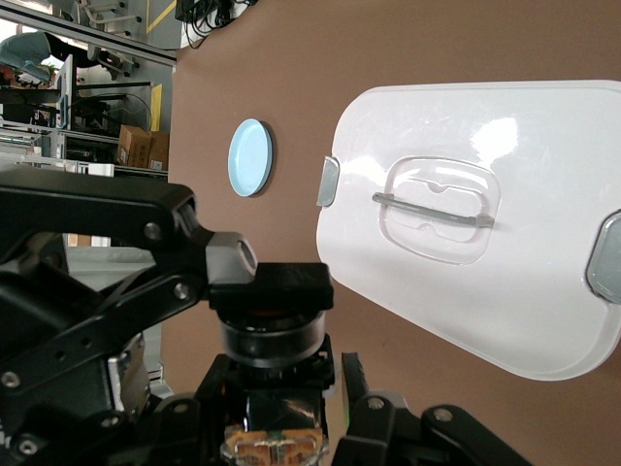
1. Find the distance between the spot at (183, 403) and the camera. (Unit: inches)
4.6 in
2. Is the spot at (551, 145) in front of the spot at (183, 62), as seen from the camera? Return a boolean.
true
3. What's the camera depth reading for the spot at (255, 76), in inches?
36.3 in
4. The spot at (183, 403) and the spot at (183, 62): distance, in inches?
55.3 in
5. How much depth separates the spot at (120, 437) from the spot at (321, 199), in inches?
15.2 in
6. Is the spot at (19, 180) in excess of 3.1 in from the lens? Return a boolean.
true
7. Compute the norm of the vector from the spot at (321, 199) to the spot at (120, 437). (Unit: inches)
15.9 in
